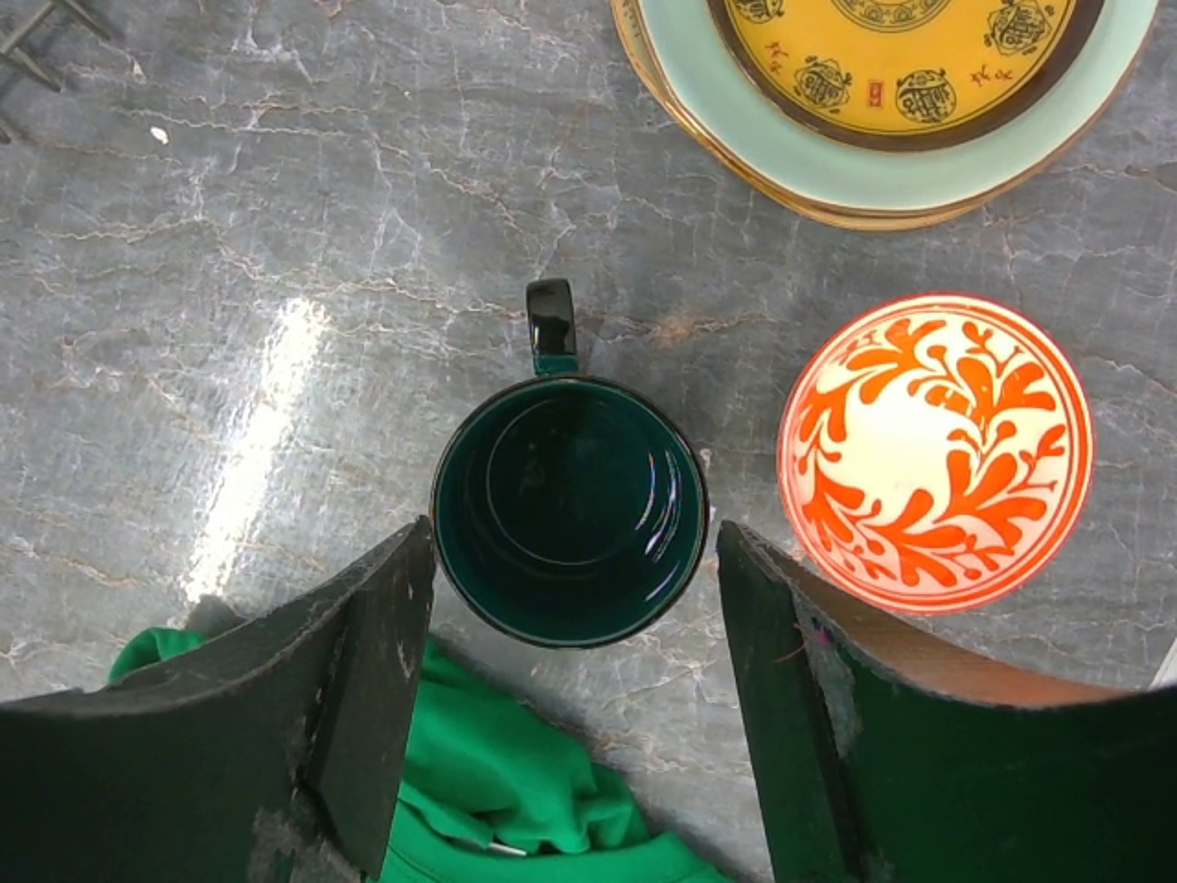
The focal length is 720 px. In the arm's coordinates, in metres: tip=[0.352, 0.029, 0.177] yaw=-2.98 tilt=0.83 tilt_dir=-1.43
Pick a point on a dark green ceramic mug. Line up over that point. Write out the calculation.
Dark green ceramic mug: at (571, 492)
Where the gripper would land: (571, 478)
Error right in the picture ≈ -0.001 m
Error up in the picture ≈ -0.006 m
Picture right, in the arm's axes = (cos(yaw), sin(yaw)) = (cos(-2.98), sin(-2.98)) = (-0.987, -0.161)
Picture up, in the arm's axes = (-sin(yaw), cos(yaw)) = (0.161, -0.987)
Move = error right × picture right + error up × picture up = -0.001 × (-0.987, -0.161) + (-0.006) × (0.161, -0.987) = (0.000, 0.006) m
Target = tip + move = (0.352, 0.029) + (0.000, 0.006) = (0.352, 0.035) m
Distance to move = √(0.000² + 0.006²) = 0.006 m
Lined up before the move (within 0.02 m)? 0.006 < 0.02, so yes
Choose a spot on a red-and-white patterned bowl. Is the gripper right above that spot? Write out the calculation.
Red-and-white patterned bowl: at (938, 449)
Where the gripper would land: (571, 478)
Error right in the picture ≈ 0.153 m
Error up in the picture ≈ 0.011 m
Picture right, in the arm's axes = (cos(yaw), sin(yaw)) = (cos(-2.98), sin(-2.98)) = (-0.987, -0.161)
Picture up, in the arm's axes = (-sin(yaw), cos(yaw)) = (0.161, -0.987)
Move = error right × picture right + error up × picture up = 0.153 × (-0.987, -0.161) + 0.011 × (0.161, -0.987) = (-0.149, -0.035) m
Target = tip + move = (0.352, 0.029) + (-0.149, -0.035) = (0.203, -0.006) m
Distance to move = √((-0.149)² + (-0.035)²) = 0.153 m
Lined up (within 0.02 m)? 0.153 ≥ 0.02, so no
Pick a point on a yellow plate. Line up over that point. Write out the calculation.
Yellow plate: at (885, 74)
Where the gripper would land: (571, 478)
Error right in the picture ≈ 0.123 m
Error up in the picture ≈ 0.157 m
Picture right, in the arm's axes = (cos(yaw), sin(yaw)) = (cos(-2.98), sin(-2.98)) = (-0.987, -0.161)
Picture up, in the arm's axes = (-sin(yaw), cos(yaw)) = (0.161, -0.987)
Move = error right × picture right + error up × picture up = 0.123 × (-0.987, -0.161) + 0.157 × (0.161, -0.987) = (-0.096, -0.175) m
Target = tip + move = (0.352, 0.029) + (-0.096, -0.175) = (0.256, -0.146) m
Distance to move = √((-0.096)² + (-0.175)²) = 0.200 m
Lined up before the move (within 0.02 m)? 0.200 ≥ 0.02, so no
